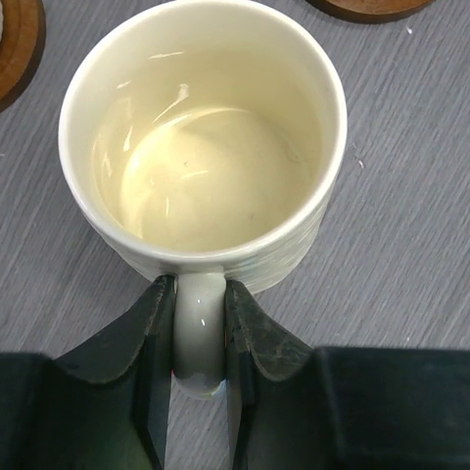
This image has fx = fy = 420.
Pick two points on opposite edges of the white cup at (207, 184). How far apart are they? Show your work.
Actual size: about 8.1 cm
Edge pixels: (107, 242), (344, 108)
Size in pixels = sqrt((344 - 107)^2 + (242 - 108)^2) = 272 px
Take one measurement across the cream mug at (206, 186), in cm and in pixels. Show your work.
Actual size: about 8.1 cm
Edge pixels: (107, 242), (344, 109)
Size in pixels = sqrt((344 - 107)^2 + (242 - 109)^2) = 272 px
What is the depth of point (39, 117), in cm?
23.4
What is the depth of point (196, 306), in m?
0.12
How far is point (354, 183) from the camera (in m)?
0.23
